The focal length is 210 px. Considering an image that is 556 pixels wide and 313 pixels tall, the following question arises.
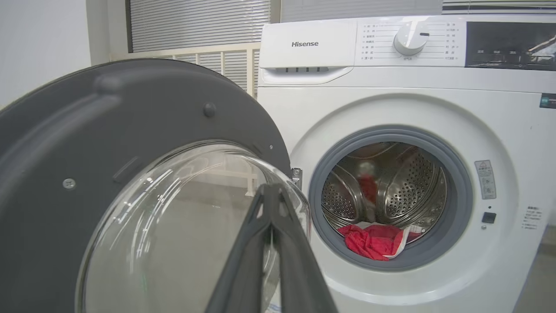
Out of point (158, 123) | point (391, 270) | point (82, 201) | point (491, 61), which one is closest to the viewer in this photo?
point (82, 201)

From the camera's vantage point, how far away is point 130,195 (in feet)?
0.558

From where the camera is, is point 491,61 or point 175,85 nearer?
point 175,85

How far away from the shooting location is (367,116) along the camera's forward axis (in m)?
0.441

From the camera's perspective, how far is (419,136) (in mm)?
418

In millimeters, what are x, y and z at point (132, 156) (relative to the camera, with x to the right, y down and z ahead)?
(-124, -9, 174)

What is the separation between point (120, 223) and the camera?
16.2cm

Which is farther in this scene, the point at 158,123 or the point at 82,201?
the point at 158,123

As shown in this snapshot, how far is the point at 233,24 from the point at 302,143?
173.9 centimetres

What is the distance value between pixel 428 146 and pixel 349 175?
42.7 centimetres

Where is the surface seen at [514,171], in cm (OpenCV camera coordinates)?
(44.5, 0.8, 37.4)

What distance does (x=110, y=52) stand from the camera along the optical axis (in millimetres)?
1907

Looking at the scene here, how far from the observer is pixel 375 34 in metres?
0.391

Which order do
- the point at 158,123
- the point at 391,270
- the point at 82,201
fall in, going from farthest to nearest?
1. the point at 391,270
2. the point at 158,123
3. the point at 82,201

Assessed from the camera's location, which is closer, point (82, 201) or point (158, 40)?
point (82, 201)

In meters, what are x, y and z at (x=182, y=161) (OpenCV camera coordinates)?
(-0.095, -0.005, 0.205)

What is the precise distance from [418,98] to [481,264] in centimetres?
38.4

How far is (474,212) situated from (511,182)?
85mm

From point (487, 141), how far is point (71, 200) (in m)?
0.603

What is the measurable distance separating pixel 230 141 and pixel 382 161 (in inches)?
26.84

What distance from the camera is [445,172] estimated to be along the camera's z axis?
0.440 metres

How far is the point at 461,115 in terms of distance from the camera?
0.390 m

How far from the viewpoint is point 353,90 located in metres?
0.421
